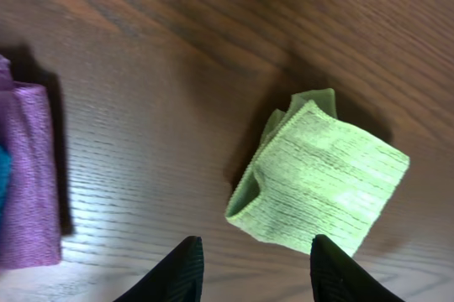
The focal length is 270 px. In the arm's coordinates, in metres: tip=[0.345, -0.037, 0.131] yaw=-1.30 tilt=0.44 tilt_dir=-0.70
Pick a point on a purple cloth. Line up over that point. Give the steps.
Purple cloth: pixel (15, 107)
Spot straight below the gripper: (188, 158)
Offset right in the image ≈ -0.100 m
Offset up in the image ≈ 0.044 m
Image right, in the arm's axes = (cos(yaw), sin(yaw)) = (cos(-1.30), sin(-1.30)) = (0.267, -0.964)
Image up, in the arm's axes = (-sin(yaw), cos(yaw)) = (0.964, 0.267)
Move = offset right × image right + offset up × image up = -0.100 × (0.267, -0.964) + 0.044 × (0.964, 0.267) = (0.016, 0.108) m
Goal = tip + move = (0.345, -0.037) + (0.016, 0.108) = (0.361, 0.071) m
Length of the move = √(0.016² + 0.108²) = 0.109 m
Already lined up (within 0.02 m)? 0.109 ≥ 0.02, so no
